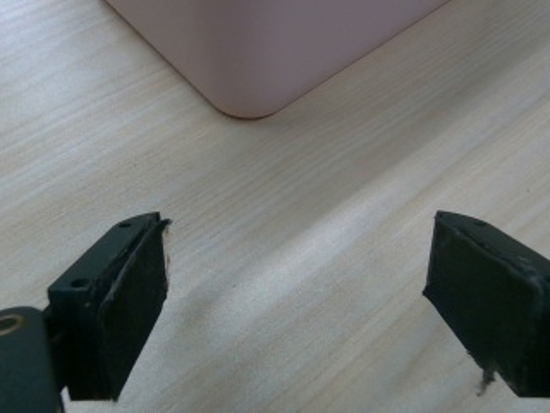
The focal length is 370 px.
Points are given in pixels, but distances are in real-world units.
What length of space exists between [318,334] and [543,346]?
0.064m

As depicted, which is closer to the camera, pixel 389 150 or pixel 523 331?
pixel 523 331

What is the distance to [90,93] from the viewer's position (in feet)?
0.528

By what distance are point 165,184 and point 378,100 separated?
99mm

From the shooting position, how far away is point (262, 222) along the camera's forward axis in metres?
0.135

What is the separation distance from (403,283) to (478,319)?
4.8 cm

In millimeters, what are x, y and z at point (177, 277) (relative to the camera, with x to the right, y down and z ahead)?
(-32, 24, 123)

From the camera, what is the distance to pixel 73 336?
0.208ft

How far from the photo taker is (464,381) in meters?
0.112

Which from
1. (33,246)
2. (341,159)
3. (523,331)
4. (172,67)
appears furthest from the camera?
(172,67)

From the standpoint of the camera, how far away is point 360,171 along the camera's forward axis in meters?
0.148

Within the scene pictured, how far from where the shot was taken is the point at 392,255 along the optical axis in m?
0.131

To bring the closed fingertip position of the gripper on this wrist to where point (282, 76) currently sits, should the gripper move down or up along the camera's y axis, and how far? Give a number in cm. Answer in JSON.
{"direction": "up", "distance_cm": 5.7}

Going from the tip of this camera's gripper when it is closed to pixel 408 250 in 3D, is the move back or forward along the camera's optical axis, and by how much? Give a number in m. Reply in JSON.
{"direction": "forward", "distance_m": 0.018}

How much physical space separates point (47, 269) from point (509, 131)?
0.188 m

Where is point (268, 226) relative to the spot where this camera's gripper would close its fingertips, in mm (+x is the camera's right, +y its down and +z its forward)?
(-10, 0, 21)

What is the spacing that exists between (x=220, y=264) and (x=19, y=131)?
0.102 meters

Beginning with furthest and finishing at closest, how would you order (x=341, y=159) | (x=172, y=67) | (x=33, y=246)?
(x=172, y=67) → (x=341, y=159) → (x=33, y=246)

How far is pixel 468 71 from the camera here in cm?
17.8

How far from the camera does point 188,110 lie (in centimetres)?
15.9

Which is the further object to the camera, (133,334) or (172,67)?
(172,67)

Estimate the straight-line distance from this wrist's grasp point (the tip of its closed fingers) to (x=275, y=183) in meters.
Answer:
0.034

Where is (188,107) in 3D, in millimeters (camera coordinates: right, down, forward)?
(-37, -42, 159)

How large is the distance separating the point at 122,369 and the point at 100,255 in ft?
0.074

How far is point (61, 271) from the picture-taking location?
0.122 meters

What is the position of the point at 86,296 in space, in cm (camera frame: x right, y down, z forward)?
(-3.2, 1.5, 6.2)

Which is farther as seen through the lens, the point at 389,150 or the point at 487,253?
the point at 389,150
